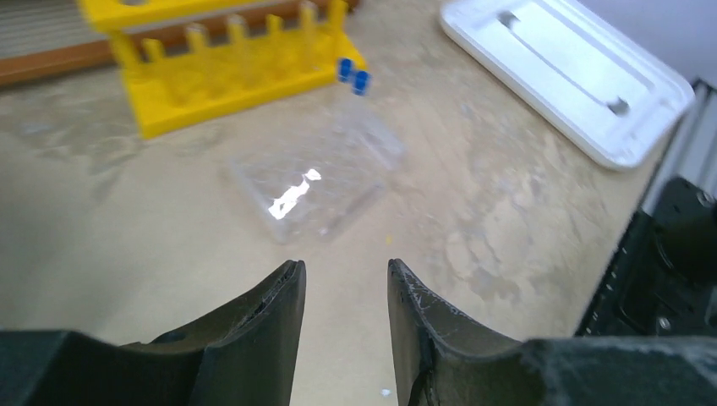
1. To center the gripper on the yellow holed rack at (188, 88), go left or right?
My answer: left.
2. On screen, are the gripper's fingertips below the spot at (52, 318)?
No.
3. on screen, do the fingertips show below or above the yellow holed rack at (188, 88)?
The fingertips appear below the yellow holed rack at (188, 88) in the image.
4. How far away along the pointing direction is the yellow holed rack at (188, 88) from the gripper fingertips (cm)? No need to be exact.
23 cm or so.
